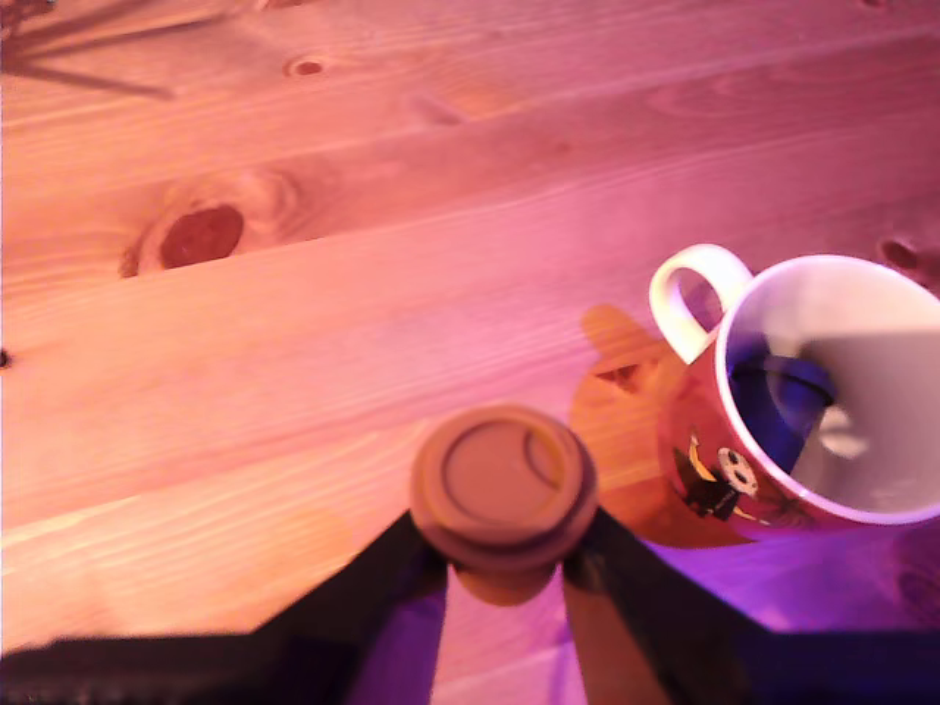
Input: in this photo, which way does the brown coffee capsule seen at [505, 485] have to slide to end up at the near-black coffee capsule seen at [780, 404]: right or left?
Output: Right.
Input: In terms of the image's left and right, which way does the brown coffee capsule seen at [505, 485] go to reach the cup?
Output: Right.
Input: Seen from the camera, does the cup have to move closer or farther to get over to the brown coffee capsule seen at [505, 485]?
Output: Closer.
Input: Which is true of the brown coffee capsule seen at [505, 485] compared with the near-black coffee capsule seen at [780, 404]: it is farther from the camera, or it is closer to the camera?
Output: Closer.
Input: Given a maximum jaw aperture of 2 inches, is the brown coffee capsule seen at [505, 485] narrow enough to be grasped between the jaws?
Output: Yes.
